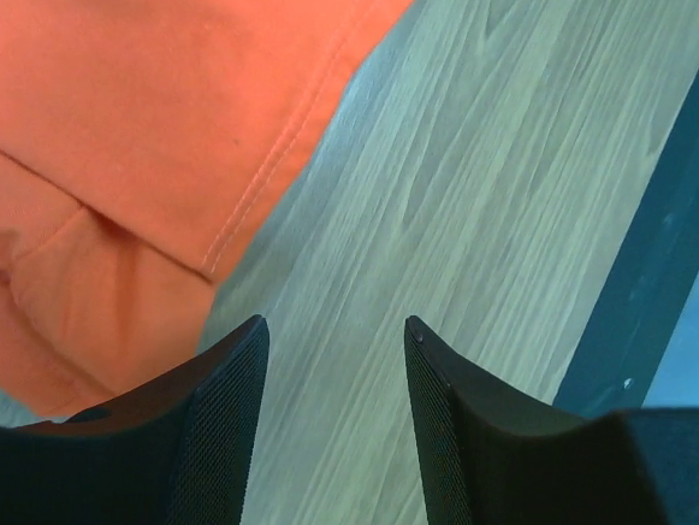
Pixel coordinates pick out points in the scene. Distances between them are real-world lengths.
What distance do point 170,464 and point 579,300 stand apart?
0.975 feet

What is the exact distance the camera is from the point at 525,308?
0.911ft

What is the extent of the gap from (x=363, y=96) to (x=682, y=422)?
0.585ft

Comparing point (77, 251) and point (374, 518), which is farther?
point (374, 518)

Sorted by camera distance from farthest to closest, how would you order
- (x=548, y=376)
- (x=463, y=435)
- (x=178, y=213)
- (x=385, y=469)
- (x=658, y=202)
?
1. (x=658, y=202)
2. (x=548, y=376)
3. (x=385, y=469)
4. (x=178, y=213)
5. (x=463, y=435)

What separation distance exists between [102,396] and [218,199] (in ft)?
0.23

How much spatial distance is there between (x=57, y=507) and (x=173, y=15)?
0.12 meters

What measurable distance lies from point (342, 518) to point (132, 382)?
0.453 ft

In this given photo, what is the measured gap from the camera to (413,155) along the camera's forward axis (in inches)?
8.33

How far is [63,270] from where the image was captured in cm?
12.3

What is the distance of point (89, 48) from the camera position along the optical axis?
4.85 inches

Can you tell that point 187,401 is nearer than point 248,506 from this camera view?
Yes

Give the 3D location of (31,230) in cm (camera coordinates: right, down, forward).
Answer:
(-7.8, -0.8, 11.6)

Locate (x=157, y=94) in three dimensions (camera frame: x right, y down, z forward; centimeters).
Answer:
(-5.3, -4.6, 13.0)

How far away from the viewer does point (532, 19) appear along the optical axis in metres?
0.23

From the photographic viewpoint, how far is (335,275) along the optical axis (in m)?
0.20

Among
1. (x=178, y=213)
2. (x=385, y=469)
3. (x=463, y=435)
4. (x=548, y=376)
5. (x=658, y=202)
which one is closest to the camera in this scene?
(x=463, y=435)

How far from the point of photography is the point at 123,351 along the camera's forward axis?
0.468 ft

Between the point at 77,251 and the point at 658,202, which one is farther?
the point at 658,202

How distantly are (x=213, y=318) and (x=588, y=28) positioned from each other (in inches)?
9.95

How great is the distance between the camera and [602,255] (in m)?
0.31

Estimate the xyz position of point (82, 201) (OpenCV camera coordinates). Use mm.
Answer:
(-70, -16, 123)

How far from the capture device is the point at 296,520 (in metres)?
0.22
